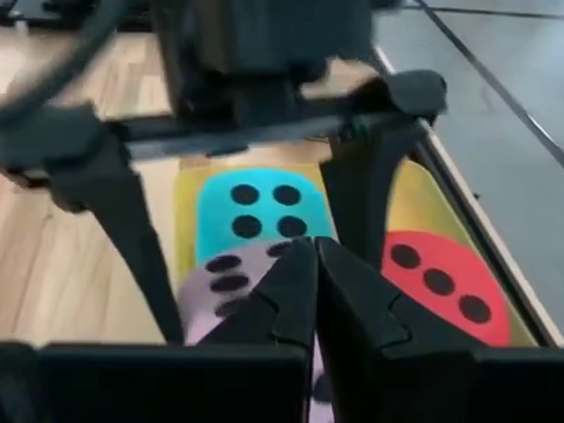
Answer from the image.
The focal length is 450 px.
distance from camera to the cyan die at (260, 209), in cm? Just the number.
26.4
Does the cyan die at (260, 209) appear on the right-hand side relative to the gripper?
no
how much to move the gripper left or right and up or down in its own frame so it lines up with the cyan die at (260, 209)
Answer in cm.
left 1.8; down 5.5
